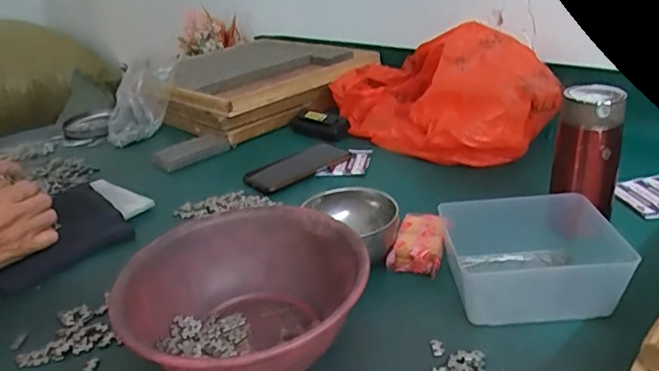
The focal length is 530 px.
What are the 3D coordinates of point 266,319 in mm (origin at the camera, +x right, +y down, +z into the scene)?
(-63, 134, 533)

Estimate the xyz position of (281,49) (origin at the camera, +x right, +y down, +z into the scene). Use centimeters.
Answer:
(-10.8, -30.8, 120.6)

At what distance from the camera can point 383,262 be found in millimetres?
568

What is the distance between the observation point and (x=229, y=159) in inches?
35.42

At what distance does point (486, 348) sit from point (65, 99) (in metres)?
2.096

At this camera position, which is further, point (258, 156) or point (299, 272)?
point (258, 156)

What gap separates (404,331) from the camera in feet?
1.603

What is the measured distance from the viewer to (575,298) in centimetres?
48.0

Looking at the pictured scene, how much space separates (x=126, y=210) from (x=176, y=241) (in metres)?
0.252

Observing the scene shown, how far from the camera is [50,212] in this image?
630 mm

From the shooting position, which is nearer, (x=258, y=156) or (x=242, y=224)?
(x=242, y=224)

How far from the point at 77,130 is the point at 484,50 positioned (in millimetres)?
811

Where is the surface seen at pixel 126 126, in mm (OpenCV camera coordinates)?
(-381, -111, 1003)

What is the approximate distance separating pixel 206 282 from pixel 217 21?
104.7 cm

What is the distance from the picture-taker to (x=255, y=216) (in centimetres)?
55.6

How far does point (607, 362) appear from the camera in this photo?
1.427 ft

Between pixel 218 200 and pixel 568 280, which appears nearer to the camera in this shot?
pixel 568 280

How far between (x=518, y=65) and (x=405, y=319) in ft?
1.496

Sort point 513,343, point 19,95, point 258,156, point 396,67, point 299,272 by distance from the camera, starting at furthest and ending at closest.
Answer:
point 19,95
point 396,67
point 258,156
point 299,272
point 513,343

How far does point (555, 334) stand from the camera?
1.556 ft

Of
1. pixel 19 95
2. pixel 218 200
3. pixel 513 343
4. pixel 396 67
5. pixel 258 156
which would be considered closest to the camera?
pixel 513 343

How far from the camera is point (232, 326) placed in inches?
20.14

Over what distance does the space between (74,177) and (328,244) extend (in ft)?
1.807
